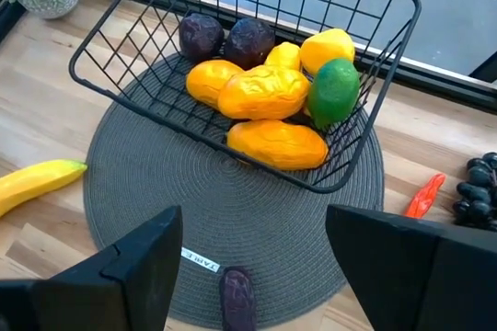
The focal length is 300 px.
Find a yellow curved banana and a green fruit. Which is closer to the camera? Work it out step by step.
Yellow curved banana: pixel (37, 179), depth ≈ 36.2 cm
Green fruit: pixel (334, 91), depth ≈ 29.6 cm
Comparison: 29.6 < 36.2
Closer to the camera: green fruit
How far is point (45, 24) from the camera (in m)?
0.482
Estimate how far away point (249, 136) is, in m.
0.319
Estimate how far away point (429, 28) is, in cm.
142.9
